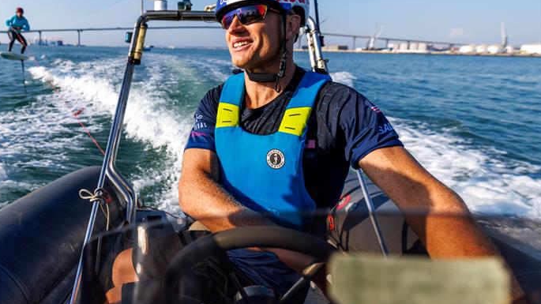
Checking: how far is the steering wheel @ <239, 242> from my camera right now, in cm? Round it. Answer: approx. 76 centimetres
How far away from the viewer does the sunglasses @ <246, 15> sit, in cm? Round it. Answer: approx. 122 centimetres
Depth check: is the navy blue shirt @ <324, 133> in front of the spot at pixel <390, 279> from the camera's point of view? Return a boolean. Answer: false
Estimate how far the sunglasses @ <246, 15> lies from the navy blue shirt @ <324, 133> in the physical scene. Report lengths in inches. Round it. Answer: approx. 16 inches
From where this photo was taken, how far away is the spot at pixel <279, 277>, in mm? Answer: approx. 987 millimetres
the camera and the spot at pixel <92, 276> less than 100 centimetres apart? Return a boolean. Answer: true
